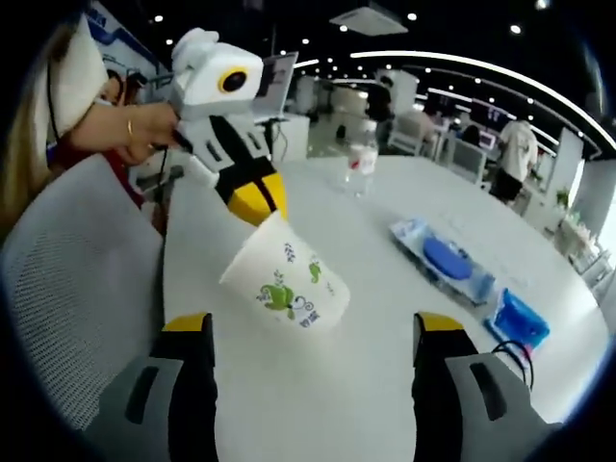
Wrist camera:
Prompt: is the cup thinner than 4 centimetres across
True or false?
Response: False

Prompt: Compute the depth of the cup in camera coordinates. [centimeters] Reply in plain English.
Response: Relative to the camera, the cup sits at a depth of 12 centimetres.

